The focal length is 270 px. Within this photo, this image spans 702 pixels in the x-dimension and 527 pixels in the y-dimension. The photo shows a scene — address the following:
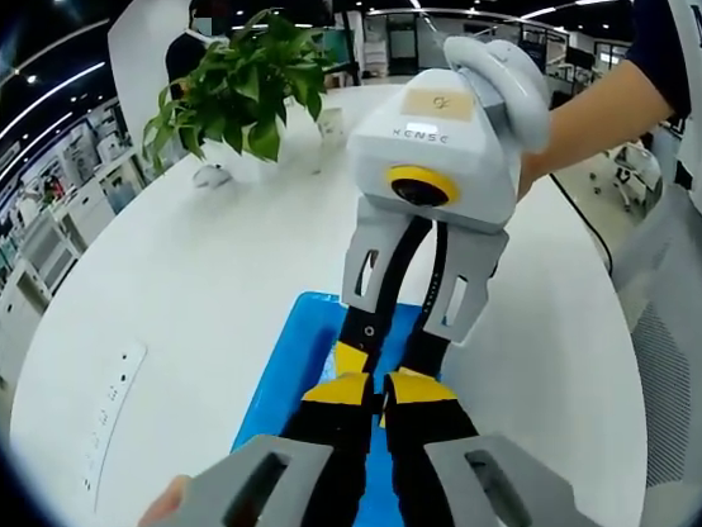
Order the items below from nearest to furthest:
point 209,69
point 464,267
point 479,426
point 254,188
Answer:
point 464,267
point 479,426
point 209,69
point 254,188

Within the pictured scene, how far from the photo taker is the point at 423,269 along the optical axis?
296 millimetres

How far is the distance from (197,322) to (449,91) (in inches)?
13.26

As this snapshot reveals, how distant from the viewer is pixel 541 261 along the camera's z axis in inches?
10.65

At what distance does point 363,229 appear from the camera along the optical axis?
154 millimetres

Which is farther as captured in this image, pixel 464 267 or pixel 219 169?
pixel 219 169

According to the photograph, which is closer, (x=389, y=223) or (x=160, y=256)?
(x=389, y=223)

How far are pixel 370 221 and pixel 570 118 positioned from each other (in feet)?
0.534

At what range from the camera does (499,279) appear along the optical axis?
266mm

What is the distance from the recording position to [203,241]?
408 mm

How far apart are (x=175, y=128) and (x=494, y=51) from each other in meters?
0.484

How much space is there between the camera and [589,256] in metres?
0.257

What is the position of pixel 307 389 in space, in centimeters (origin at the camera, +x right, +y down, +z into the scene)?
(-4.0, 11.1, 21.5)

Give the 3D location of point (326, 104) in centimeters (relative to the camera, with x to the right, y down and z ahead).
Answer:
(-12.3, -69.3, 102.3)

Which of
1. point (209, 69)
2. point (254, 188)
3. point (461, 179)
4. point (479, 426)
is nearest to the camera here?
point (461, 179)

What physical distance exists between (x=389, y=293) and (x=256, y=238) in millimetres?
294

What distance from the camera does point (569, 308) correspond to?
21.7 cm

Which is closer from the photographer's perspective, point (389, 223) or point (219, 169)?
point (389, 223)

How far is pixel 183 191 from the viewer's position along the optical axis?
59.2 centimetres

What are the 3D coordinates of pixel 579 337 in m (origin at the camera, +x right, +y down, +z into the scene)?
(0.230, 0.080, 0.191)

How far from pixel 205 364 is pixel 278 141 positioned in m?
0.356

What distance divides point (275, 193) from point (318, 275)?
24.5 centimetres

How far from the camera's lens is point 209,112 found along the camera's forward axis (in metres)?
0.351
